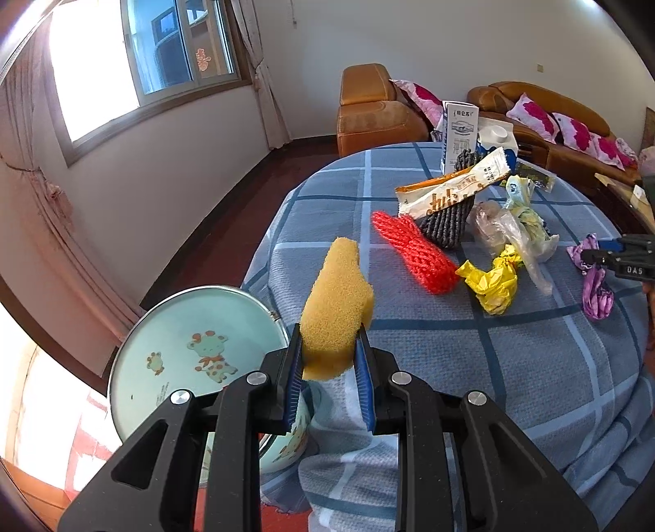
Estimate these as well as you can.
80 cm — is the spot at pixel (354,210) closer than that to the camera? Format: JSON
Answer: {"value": true}
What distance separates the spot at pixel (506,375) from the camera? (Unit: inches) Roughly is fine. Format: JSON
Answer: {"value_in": 5}
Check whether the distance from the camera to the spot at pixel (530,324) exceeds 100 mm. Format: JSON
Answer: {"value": true}
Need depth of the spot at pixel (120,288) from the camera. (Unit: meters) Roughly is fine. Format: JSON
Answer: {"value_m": 0.80}
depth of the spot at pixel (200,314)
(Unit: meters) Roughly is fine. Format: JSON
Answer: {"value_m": 0.29}
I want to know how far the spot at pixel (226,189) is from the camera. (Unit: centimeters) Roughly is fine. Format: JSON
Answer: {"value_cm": 171}
